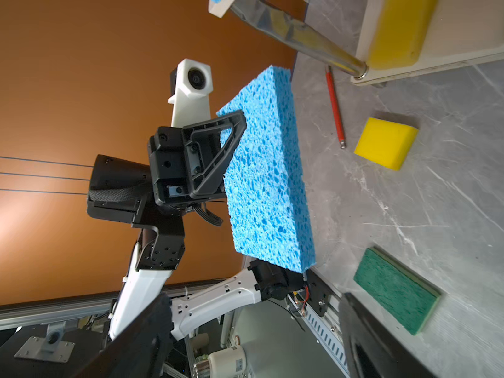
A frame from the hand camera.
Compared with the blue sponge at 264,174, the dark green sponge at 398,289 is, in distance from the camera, farther.
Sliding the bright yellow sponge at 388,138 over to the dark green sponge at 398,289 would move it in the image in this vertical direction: down.
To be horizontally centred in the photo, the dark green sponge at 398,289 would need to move left.
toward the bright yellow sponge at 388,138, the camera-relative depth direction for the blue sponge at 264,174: farther
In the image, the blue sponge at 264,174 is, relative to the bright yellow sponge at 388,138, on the left.
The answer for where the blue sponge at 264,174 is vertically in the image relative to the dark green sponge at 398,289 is up.
